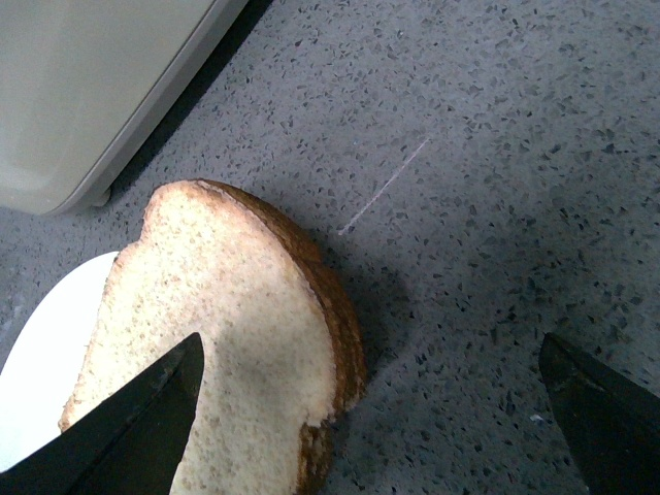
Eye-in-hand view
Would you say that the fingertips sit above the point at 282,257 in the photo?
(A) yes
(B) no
B
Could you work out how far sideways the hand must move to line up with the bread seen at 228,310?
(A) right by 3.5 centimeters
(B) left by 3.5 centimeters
B
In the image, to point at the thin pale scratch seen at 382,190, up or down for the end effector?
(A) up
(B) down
A
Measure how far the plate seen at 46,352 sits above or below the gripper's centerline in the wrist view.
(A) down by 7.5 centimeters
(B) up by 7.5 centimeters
A
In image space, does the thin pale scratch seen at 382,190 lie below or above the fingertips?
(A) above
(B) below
A
